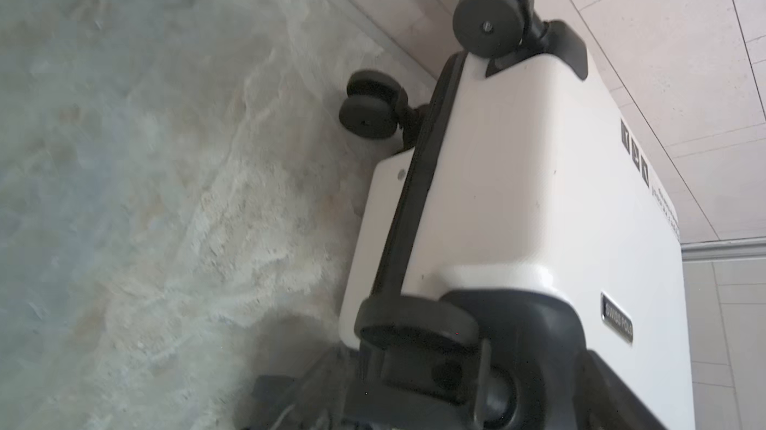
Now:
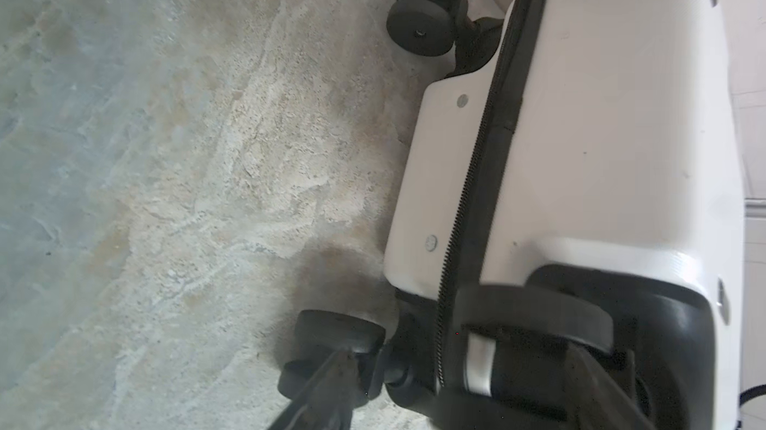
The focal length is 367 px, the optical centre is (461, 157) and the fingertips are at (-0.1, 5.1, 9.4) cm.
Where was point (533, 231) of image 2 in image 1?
[436, 264]
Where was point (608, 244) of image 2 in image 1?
[485, 265]
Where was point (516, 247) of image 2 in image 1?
[423, 280]
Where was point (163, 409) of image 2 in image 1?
out of view
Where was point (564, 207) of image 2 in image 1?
[457, 240]
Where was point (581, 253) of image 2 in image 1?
[469, 276]
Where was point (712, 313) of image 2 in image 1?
[577, 316]
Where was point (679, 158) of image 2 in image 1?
[533, 192]
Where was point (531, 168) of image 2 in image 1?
[438, 214]
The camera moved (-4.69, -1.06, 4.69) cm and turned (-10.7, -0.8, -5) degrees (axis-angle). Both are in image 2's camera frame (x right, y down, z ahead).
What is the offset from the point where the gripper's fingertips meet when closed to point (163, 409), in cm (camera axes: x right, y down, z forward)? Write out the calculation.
Match in image 1: out of view, so can't triangulate
Estimated depth ≈ 19.1 cm
Right of the camera ≈ -15.6 cm
Down from the camera ≈ 12.3 cm
Offset = (right, down, depth) − fingertips = (-15.6, 12.3, 19.1) − (-0.1, 5.1, 9.4) = (-15.5, 7.2, 9.7) cm
Would the fingertips close on that exact spot? no
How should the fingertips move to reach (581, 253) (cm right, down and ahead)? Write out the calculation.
Match in image 1: (469, 276)
Lens distortion: small
Without the rotation = (469, 276) rotated by (10.7, 0.8, 5) degrees = (467, 204)
Shift in x = 467 − 581 = -114 px
Pixels from centre = 467 − 461 = 6 px
Depth = (focal length × move right − pixels from centre × move ahead) / shift = (367 × (-4.69) − 6 × 4.69) / (-114) = (-1721.23 − 28.14) / (-114) = -1749.37 / (-114) = 15.3 cm
Right of the camera ≈ 5.1 cm
Down from the camera ≈ 3.8 cm
Offset = (right, down, depth) − fingertips = (5.1, 3.8, 15.3) − (-0.1, 5.1, 9.4) = (5.2, -1.3, 5.9) cm
Would the fingertips close on that exact spot? no
